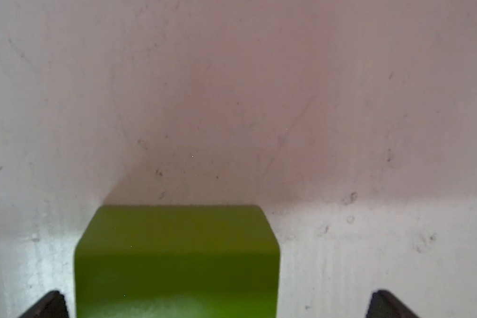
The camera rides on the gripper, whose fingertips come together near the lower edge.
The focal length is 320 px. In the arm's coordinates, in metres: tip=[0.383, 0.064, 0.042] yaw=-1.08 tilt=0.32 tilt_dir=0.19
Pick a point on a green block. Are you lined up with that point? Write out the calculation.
Green block: pixel (176, 271)
Spot straight below the gripper: (224, 303)
Error right in the image ~ -0.015 m
Error up in the image ~ 0.010 m
Image right, in the arm's axes = (cos(yaw), sin(yaw)) = (cos(-1.08), sin(-1.08)) = (0.471, -0.882)
Image up, in the arm's axes = (-sin(yaw), cos(yaw)) = (0.882, 0.471)
Move = error right * image right + error up * image up = -0.015 * (0.471, -0.882) + 0.010 * (0.882, 0.471) = (0.002, 0.018) m
New position = tip + move = (0.383, 0.064) + (0.002, 0.018) = (0.385, 0.082) m
Length of the move = sqrt(0.002**2 + 0.018**2) = 0.018 m
Lined up (within 0.02 m)? 0.018 < 0.02, so yes
